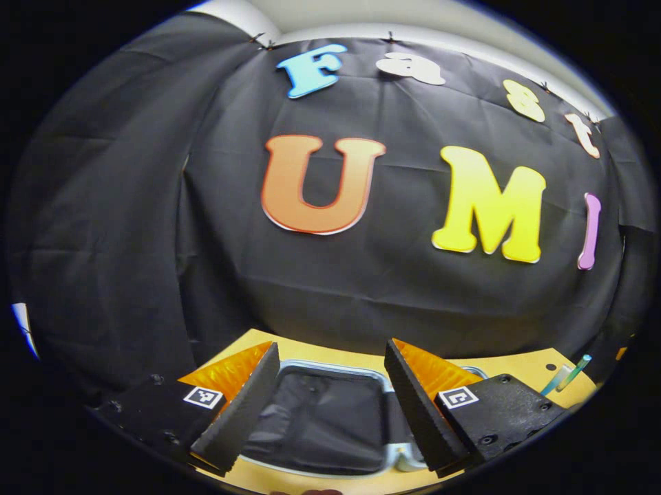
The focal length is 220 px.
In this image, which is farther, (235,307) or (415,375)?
(235,307)

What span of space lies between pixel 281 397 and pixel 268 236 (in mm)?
404

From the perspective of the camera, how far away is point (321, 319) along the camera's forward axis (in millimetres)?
520

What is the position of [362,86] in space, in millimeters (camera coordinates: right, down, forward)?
(91, -559, 499)

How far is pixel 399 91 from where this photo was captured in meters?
0.482

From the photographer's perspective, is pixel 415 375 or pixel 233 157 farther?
pixel 233 157

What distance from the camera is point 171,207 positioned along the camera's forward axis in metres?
0.503

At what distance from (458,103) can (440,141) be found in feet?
0.709

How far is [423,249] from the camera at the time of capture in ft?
1.582

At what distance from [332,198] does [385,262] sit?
213 millimetres

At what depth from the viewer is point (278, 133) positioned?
1.750ft

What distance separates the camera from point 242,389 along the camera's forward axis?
0.235ft

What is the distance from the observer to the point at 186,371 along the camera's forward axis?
0.463 metres

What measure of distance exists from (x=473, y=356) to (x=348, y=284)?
1.513ft

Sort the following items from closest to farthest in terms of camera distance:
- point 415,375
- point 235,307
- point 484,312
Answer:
point 415,375, point 484,312, point 235,307

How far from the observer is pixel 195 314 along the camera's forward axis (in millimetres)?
535

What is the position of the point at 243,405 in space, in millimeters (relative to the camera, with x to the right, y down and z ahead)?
(-36, 72, 62)

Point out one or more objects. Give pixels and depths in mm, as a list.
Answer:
- suitcase (320, 419): 240 mm
